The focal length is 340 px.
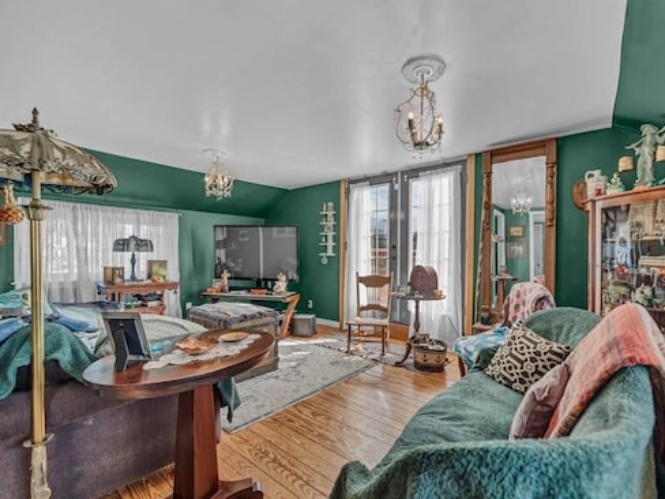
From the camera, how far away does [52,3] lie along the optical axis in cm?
171

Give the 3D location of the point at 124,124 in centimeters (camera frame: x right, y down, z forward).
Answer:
(-180, -110, 329)

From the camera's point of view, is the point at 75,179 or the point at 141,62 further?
the point at 141,62

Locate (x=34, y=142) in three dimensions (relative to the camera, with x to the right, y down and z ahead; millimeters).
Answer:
(-1136, -413, 1485)

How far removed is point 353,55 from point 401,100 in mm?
669

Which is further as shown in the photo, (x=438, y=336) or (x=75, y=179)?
(x=438, y=336)

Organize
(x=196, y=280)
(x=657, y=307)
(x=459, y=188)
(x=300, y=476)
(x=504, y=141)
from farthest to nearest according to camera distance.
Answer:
(x=196, y=280) > (x=459, y=188) > (x=504, y=141) > (x=657, y=307) > (x=300, y=476)

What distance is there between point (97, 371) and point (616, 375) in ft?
5.89

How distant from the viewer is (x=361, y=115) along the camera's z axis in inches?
112

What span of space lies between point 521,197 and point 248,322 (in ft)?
10.2

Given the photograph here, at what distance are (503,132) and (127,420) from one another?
3553 mm

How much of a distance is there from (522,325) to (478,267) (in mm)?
1843

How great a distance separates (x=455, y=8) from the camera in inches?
60.5

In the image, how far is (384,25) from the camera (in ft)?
5.55

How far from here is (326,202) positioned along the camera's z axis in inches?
223

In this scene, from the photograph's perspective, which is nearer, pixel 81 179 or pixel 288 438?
pixel 81 179

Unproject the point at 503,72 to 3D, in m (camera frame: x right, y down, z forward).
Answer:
(1.08, -1.11, 2.05)

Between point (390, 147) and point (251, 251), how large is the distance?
9.51 ft

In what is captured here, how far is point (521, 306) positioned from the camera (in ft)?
8.44

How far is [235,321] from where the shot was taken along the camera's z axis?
11.3ft

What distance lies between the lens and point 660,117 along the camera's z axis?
87.1 inches

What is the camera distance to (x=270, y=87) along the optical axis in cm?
246

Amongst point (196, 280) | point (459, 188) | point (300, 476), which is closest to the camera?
point (300, 476)
